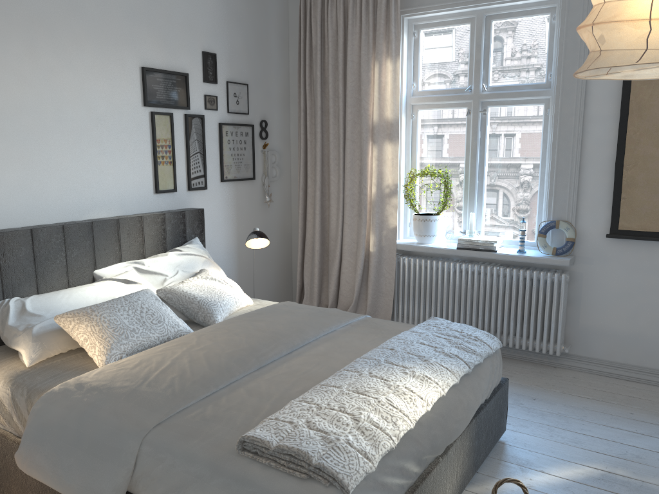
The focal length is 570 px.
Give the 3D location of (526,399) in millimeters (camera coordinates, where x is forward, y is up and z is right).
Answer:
(3304, -821, 1139)

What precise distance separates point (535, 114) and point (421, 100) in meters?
0.81

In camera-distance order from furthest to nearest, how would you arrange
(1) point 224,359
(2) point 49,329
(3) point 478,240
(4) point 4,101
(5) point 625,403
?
(3) point 478,240 > (5) point 625,403 > (4) point 4,101 > (2) point 49,329 > (1) point 224,359

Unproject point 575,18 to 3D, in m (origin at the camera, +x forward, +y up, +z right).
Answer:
(3.45, 1.44, 1.48)

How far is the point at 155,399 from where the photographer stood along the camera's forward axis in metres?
2.00

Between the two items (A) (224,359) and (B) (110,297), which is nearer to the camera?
(A) (224,359)

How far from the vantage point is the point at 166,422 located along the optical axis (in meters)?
1.89

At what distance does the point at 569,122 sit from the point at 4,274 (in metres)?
3.28

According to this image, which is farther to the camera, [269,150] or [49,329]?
[269,150]

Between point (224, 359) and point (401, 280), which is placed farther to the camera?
point (401, 280)

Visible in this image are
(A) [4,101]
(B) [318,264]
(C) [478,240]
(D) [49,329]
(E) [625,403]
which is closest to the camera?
(D) [49,329]

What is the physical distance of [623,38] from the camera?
118 cm

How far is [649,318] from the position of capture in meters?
3.50

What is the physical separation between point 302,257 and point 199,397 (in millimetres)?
2518

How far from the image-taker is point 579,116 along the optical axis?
3.51 metres

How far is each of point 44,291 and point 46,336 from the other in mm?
494

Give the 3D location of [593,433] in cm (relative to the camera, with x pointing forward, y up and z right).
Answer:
(290, -89, 134)

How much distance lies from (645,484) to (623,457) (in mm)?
226

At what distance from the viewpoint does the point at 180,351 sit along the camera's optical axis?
2357mm

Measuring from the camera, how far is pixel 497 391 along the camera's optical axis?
2656mm

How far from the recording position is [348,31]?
4011mm

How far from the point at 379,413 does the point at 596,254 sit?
2.39 metres

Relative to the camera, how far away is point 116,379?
216cm
